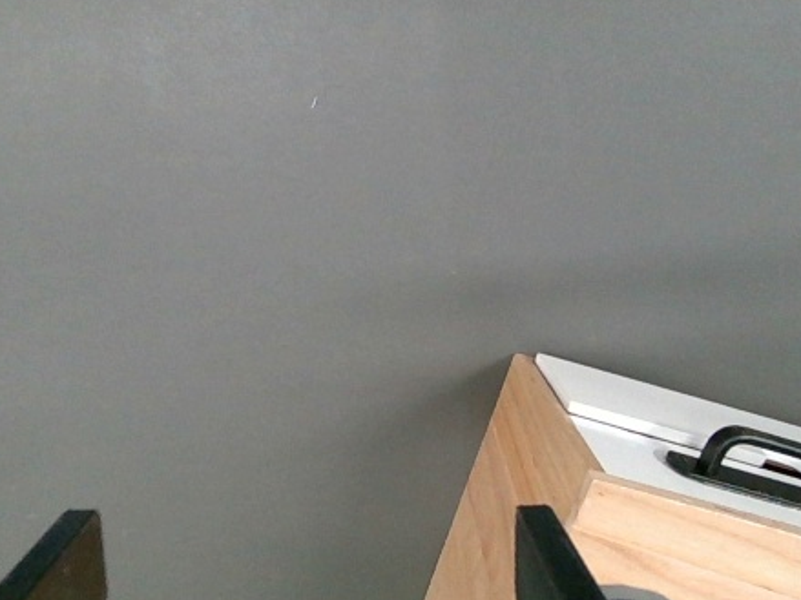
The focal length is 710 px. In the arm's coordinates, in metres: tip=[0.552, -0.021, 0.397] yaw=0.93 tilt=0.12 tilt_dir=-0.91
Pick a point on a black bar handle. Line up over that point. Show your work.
Black bar handle: at (734, 434)
Spot straight below the gripper: (358, 262)
Gap right in the image ≈ 0.227 m
Gap up in the image ≈ -0.080 m
Image right, in the arm's axes = (cos(yaw), sin(yaw)) = (cos(0.93), sin(0.93)) = (0.598, 0.802)
Image up, in the arm's axes = (-sin(yaw), cos(yaw)) = (-0.802, 0.598)
Move = gap right · image right + gap up · image up = 0.227 · (0.598, 0.802) + (-0.080) · (-0.802, 0.598) = (0.200, 0.134) m
Goal = tip + move = (0.552, -0.021) + (0.200, 0.134) = (0.752, 0.113) m
Length of the move = √(0.200² + 0.134²) = 0.241 m
Already lined up (within 0.02 m)? 0.241 ≥ 0.02, so no
